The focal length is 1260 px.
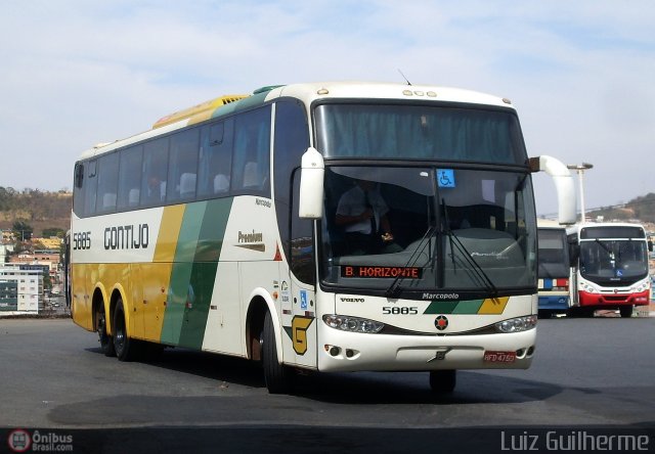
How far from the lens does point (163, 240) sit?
18.4 meters

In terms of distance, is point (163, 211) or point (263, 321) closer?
point (263, 321)

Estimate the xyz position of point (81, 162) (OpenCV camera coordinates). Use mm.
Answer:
(-4639, -1225, 23656)

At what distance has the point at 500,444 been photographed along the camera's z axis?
10023 millimetres

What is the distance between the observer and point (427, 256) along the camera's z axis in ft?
43.2

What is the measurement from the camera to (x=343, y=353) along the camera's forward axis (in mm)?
12883

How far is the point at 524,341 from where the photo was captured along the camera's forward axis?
13.4 meters

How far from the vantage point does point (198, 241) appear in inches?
669

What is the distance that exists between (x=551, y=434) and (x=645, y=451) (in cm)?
120

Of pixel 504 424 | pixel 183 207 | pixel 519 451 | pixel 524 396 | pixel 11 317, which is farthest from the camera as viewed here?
pixel 11 317

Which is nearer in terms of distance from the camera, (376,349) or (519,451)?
(519,451)

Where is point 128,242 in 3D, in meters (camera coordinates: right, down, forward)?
(-3.18, 0.25, 20.05)

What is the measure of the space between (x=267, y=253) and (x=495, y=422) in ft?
13.1

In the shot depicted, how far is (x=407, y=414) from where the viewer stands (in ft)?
40.5

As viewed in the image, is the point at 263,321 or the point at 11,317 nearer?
the point at 263,321

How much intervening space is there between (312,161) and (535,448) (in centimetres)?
415

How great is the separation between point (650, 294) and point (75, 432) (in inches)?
1340

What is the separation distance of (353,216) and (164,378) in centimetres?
507

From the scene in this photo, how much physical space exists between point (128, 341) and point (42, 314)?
721 inches

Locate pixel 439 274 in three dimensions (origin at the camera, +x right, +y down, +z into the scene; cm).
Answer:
(117, 50, 1316)

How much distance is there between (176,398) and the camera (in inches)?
552

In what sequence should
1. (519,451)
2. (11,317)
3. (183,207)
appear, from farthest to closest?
(11,317) > (183,207) > (519,451)

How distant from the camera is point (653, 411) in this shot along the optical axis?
12.7m
